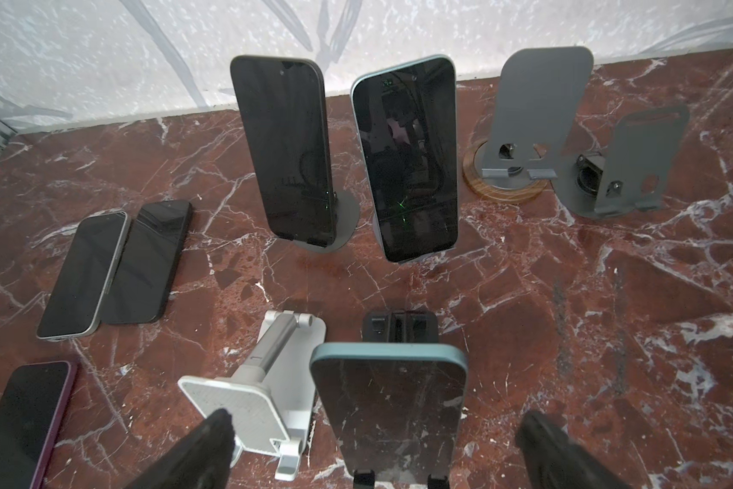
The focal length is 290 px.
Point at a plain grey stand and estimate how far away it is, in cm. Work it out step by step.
Position in the image: (543, 75)
Edges: (494, 108), (571, 124)
Span in pixels = sqrt((571 - 494)^2 + (124 - 108)^2) = 79 px
True span: about 6.9 cm
Distance from the camera = focal length * true span / span in pixels = 290 * 6.9 / 79 = 25.3 cm
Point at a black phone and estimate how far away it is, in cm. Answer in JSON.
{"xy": [279, 86], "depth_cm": 20.5}
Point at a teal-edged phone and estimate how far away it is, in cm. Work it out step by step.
Position in the image: (390, 389)
Edges: (323, 404), (460, 418)
Span in pixels = sqrt((460 - 323)^2 + (418 - 404)^2) = 138 px
True span: about 7.0 cm
Distance from the camera = focal length * true span / span in pixels = 290 * 7.0 / 138 = 14.7 cm
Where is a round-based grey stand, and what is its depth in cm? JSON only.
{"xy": [347, 207], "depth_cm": 34.2}
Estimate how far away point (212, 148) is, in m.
0.42
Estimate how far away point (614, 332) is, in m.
0.25
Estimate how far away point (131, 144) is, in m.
0.45
